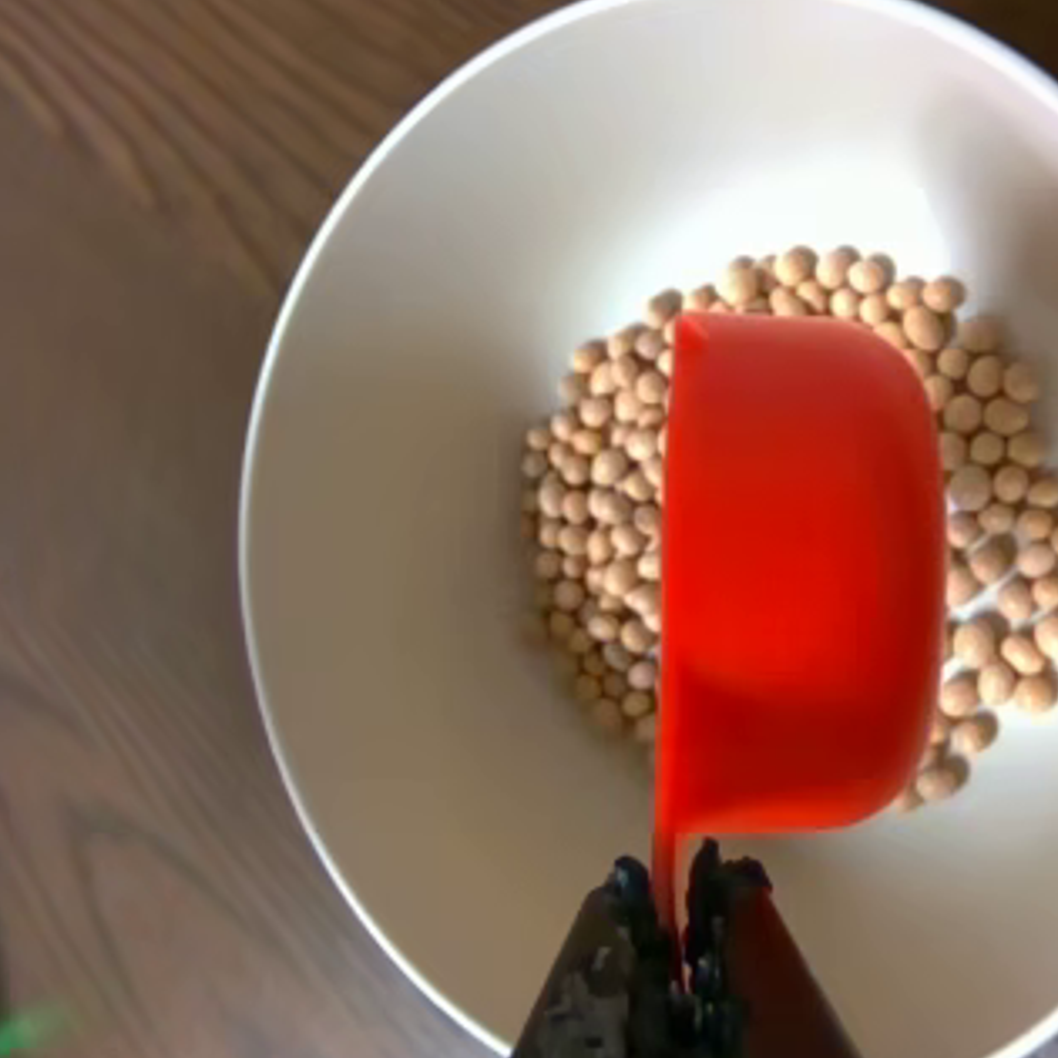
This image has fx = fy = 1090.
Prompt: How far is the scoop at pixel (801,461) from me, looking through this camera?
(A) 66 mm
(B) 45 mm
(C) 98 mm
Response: (C) 98 mm

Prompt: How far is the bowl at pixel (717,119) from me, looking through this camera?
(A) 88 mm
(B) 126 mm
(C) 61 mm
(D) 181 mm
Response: (D) 181 mm

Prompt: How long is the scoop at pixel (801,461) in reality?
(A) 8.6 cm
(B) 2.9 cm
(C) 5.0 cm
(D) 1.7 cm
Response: (C) 5.0 cm

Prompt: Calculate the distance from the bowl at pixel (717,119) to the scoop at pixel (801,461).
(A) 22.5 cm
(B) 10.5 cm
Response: (B) 10.5 cm

